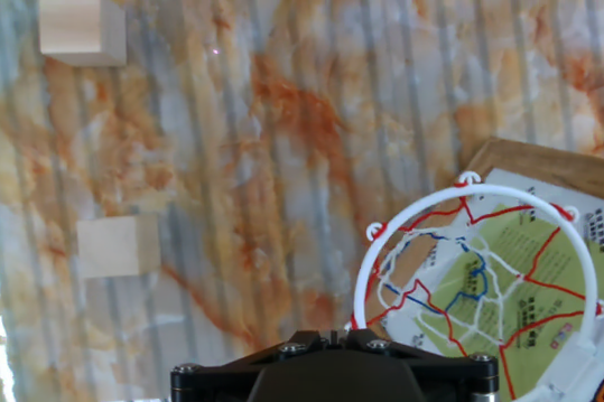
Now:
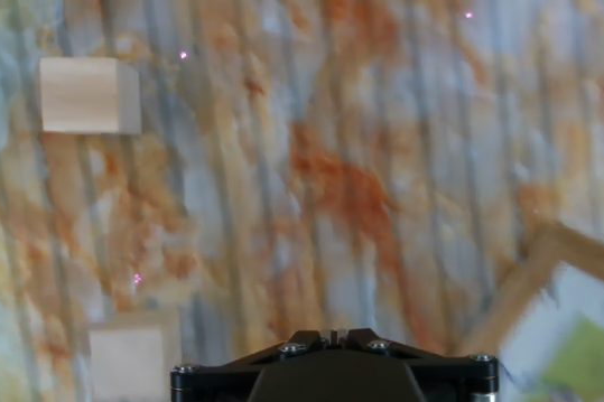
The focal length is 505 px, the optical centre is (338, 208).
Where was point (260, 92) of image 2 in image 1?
[226, 27]
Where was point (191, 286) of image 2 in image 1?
[167, 196]
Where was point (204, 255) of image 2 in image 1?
[178, 170]
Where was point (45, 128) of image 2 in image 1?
[42, 52]
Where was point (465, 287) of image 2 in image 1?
[410, 199]
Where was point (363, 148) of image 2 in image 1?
[317, 75]
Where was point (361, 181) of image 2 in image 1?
[315, 105]
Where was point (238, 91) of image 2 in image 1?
[207, 26]
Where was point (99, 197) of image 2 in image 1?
[91, 120]
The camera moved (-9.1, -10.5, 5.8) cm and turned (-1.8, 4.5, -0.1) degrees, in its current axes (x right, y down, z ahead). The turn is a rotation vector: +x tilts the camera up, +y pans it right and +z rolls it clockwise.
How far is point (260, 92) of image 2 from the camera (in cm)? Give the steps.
Match in image 1: (226, 27)
Lens distortion: small
Corrected for the turn = (226, 27) rotated by (1.8, -4.5, 0.1) degrees = (182, 5)
Shift in y = 5 - 92 = -87 px
Pixels from centre = 5 - 208 = -203 px
Depth = (focal length * move down - pixels from centre * move ahead) / shift = (505 * (-10.5) - (-203) * 5.8) / (-87) = (-5302.5 - (-1177.4)) / (-87) = -4125.1 / (-87) = 47.4 cm
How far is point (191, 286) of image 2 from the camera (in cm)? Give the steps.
Match in image 1: (167, 196)
Lens distortion: small
Corrected for the turn = (167, 196) rotated by (1.8, -4.5, 0.1) degrees = (121, 179)
Shift in y = 179 - 286 = -107 px
Pixels from centre = 179 - 208 = -29 px
Depth = (focal length * move down - pixels from centre * move ahead) / shift = (505 * (-10.5) - (-29) * 5.8) / (-107) = (-5302.5 - (-168.2)) / (-107) = -5134.3 / (-107) = 48.0 cm
